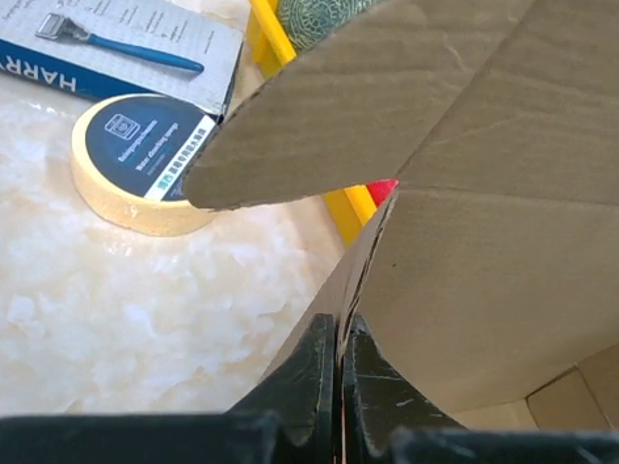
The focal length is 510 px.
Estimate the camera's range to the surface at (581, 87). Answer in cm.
10.8

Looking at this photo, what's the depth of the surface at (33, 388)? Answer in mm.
287

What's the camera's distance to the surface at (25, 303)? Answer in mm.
312

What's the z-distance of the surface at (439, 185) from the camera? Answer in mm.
127

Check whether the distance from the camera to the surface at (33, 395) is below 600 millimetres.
yes

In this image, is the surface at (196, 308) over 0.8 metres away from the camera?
no

